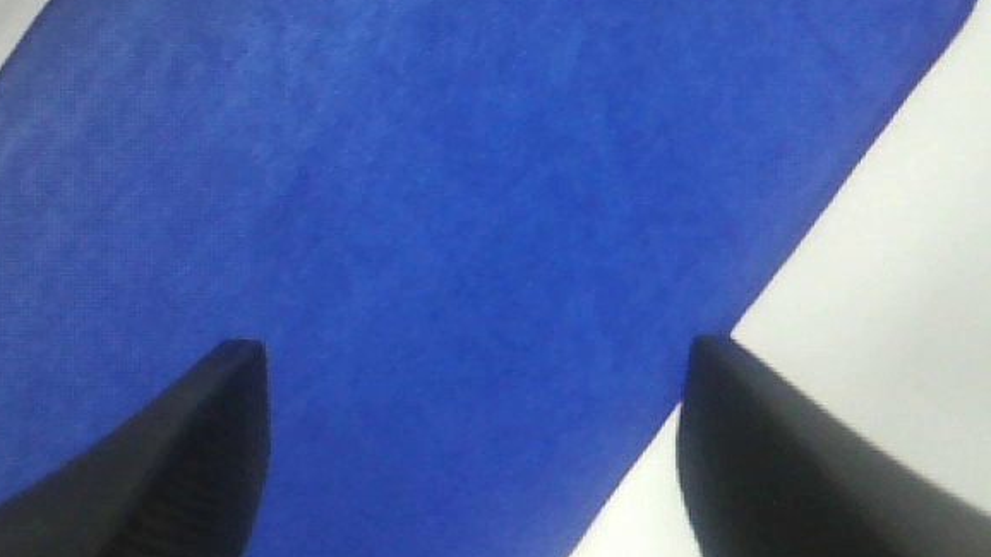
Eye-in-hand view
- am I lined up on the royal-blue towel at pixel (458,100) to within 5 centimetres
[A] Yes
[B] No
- [A]
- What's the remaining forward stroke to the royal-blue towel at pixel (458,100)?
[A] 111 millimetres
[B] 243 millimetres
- [B]
